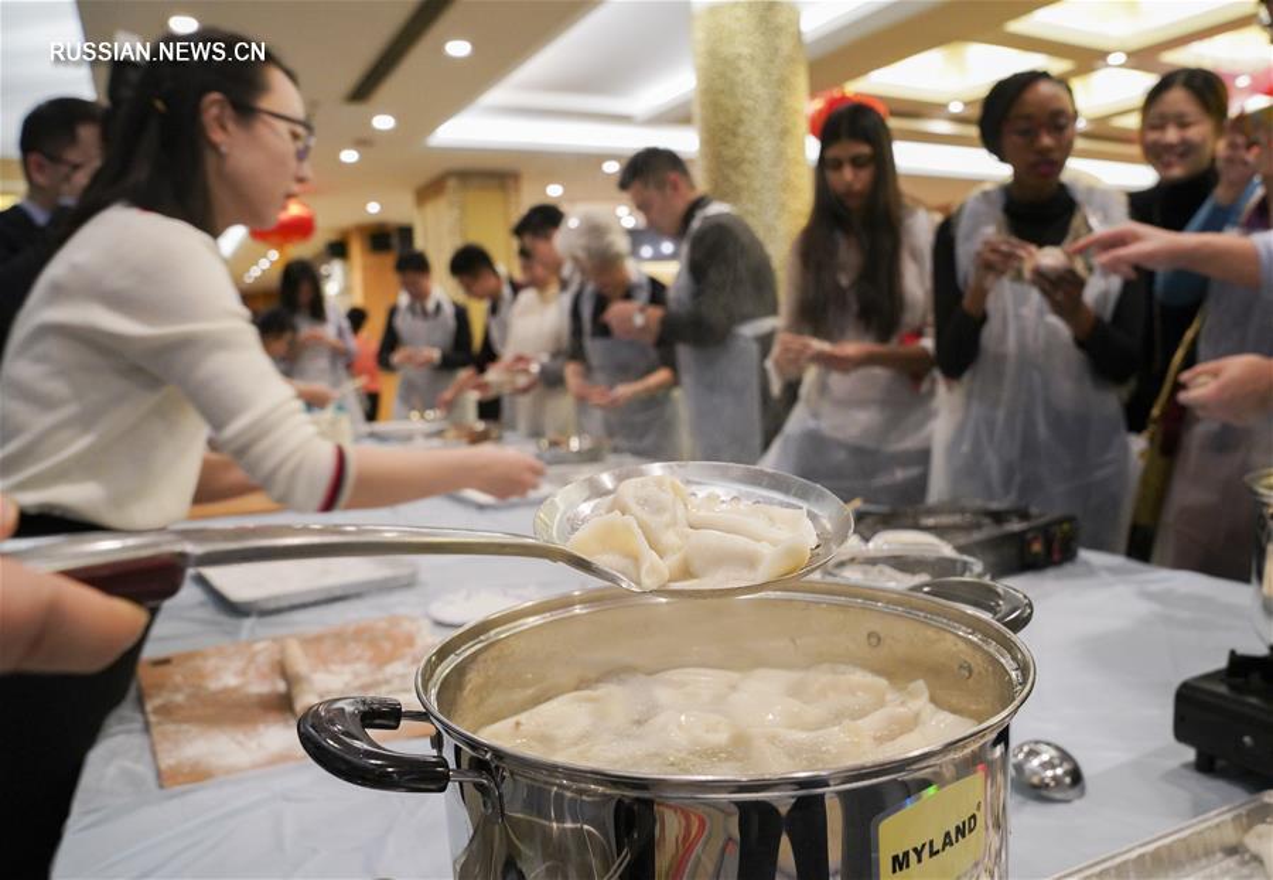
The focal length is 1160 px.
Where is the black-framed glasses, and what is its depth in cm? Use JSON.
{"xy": [290, 120], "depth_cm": 147.8}
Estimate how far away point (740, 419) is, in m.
2.890
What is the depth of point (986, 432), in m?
2.088
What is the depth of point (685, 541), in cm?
88.5
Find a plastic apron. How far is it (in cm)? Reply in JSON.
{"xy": [1034, 395], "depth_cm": 204.3}
